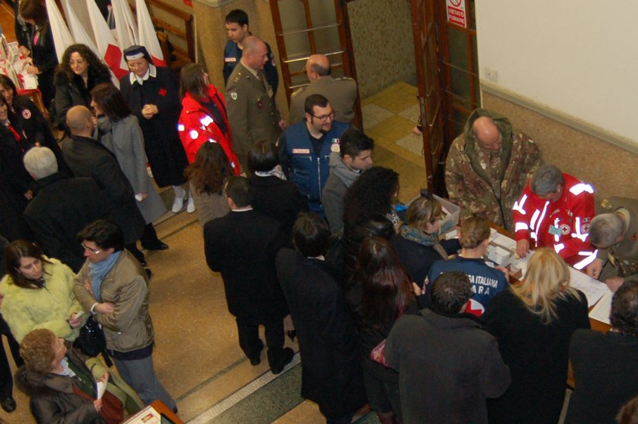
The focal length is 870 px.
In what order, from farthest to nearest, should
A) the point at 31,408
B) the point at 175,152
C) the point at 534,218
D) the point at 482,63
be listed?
the point at 175,152
the point at 482,63
the point at 534,218
the point at 31,408

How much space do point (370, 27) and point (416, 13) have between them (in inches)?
82.5

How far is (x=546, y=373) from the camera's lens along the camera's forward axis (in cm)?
423

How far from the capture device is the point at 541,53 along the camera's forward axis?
5.80m

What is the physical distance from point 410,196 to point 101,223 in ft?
11.4

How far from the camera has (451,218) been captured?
5.83m

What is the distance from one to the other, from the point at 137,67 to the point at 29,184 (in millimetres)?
1258

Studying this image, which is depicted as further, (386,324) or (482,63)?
(482,63)

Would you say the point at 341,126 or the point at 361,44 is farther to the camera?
the point at 361,44

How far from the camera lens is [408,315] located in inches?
164

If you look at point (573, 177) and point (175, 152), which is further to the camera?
point (175, 152)

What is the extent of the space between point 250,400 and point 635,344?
2.92 metres

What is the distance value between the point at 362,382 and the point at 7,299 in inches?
83.3

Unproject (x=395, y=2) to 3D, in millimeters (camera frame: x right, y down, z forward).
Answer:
(794, -2134, 8951)

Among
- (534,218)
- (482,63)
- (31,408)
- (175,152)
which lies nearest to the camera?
(31,408)

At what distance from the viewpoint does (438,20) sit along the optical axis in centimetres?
695

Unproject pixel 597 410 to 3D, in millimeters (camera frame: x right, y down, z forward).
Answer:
(1294, 921, 3891)

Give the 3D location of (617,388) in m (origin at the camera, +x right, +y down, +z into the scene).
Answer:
(1.35, 0.80, 3.78)

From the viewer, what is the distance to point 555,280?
411 cm

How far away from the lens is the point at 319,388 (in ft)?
16.7

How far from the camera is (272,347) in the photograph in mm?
5957

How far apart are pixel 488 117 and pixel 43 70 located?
4.83 metres

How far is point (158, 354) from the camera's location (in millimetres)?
6448
